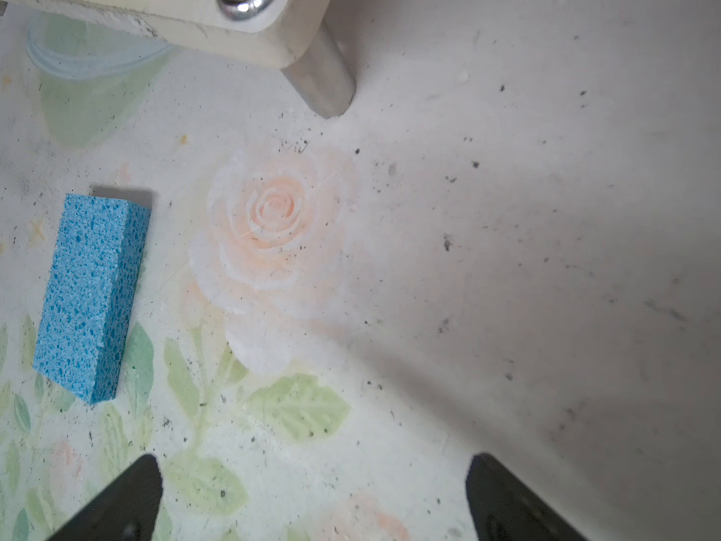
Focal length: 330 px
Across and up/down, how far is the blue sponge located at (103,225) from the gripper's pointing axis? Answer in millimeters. 135 to the left; 24 up
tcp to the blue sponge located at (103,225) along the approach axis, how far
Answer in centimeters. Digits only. 14.7
